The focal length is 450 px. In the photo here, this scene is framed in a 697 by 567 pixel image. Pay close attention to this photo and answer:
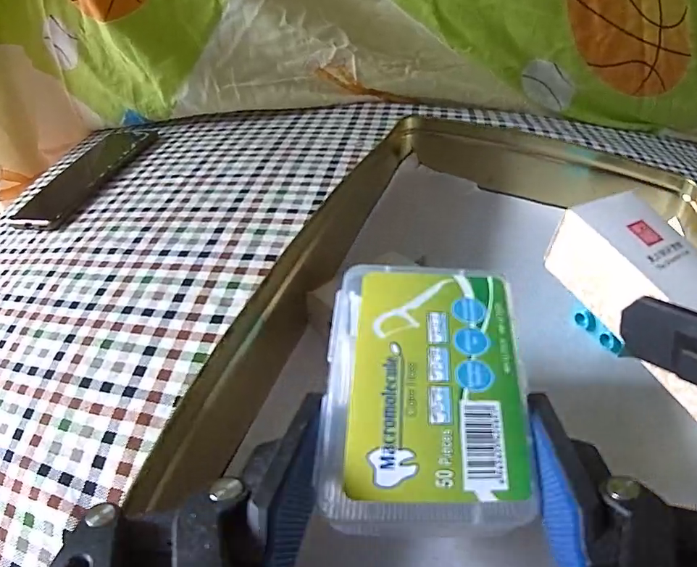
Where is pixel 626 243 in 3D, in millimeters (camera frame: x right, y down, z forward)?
(83, -12, 114)

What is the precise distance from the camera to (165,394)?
0.18 meters

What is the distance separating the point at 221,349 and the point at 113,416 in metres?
0.08

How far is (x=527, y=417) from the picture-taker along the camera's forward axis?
0.10 meters

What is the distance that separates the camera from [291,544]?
3.17 inches

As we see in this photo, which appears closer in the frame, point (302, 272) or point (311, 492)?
point (311, 492)

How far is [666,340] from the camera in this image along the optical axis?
0.306ft

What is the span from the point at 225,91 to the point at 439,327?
369 millimetres

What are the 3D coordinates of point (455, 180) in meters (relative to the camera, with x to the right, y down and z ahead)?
(0.068, -0.067, 0.277)

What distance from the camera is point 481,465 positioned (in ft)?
0.30

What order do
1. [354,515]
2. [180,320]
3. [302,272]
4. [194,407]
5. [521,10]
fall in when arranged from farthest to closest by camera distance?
[521,10], [180,320], [302,272], [194,407], [354,515]

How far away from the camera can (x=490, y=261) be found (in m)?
0.22

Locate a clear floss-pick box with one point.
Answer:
(431, 398)

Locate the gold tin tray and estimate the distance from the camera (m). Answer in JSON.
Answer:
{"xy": [322, 246], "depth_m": 0.193}

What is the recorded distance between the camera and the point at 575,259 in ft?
0.41

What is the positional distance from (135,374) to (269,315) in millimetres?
81

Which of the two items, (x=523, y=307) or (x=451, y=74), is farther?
(x=451, y=74)

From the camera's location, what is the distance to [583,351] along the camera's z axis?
0.572 feet

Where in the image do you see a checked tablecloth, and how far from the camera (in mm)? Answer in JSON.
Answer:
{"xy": [76, 318], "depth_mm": 214}

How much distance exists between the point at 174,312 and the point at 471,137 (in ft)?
0.66
